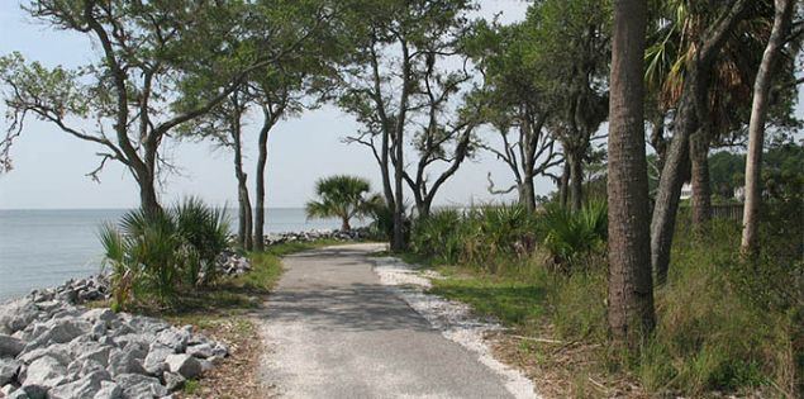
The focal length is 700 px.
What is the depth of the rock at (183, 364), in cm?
680.9
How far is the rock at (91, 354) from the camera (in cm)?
700.4
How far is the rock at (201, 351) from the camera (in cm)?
747.7
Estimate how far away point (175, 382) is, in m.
6.492
